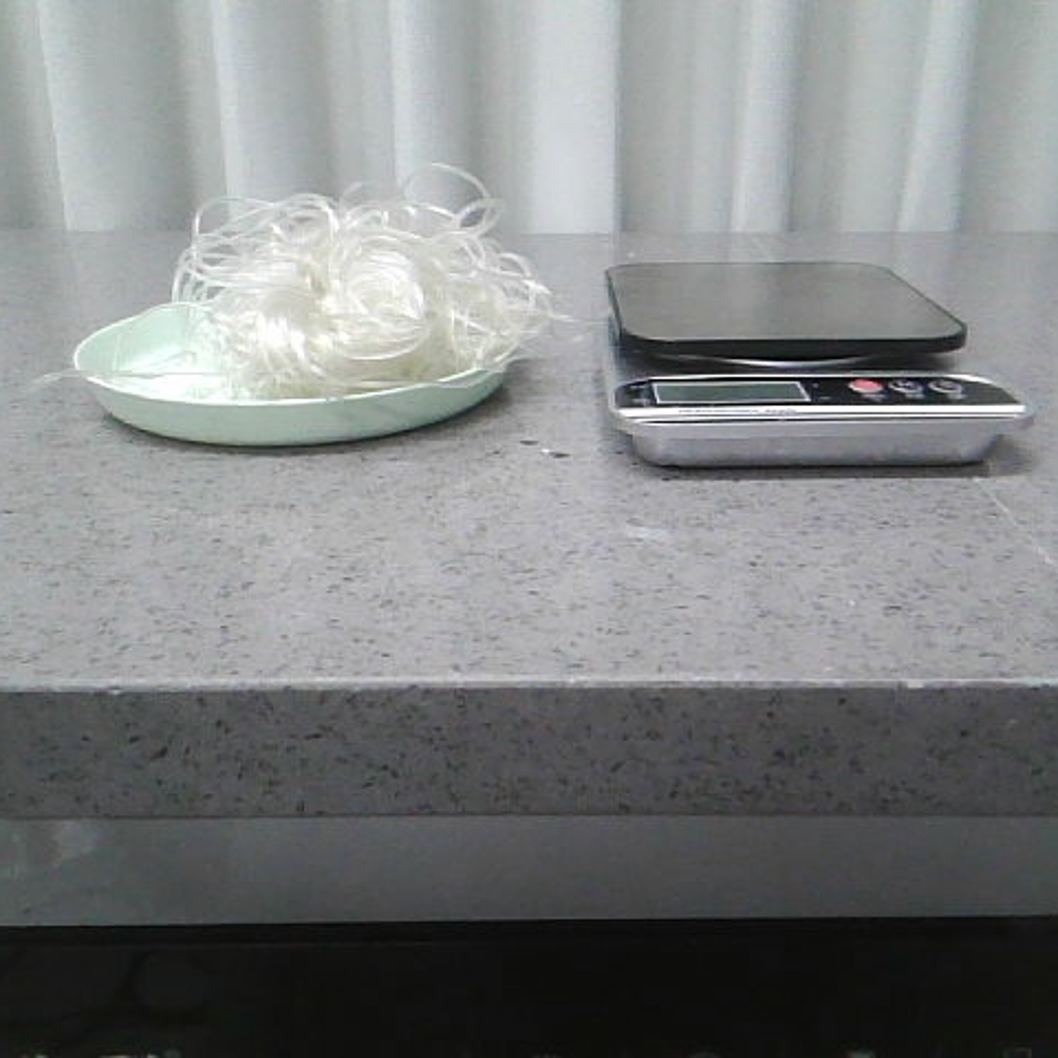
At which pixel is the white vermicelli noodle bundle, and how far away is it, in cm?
(404, 281), 39.6 cm
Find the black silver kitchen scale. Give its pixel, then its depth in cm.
(721, 364), 42.0 cm
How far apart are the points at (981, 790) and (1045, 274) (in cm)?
74.4
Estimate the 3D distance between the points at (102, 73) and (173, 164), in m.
0.089
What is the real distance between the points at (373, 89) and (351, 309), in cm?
55.8
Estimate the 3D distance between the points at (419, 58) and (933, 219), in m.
0.409
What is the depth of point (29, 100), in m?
0.896
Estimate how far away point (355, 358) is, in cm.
38.4
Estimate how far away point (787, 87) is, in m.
0.816
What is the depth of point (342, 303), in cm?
38.5
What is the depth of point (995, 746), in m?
0.264
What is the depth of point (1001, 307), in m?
0.933
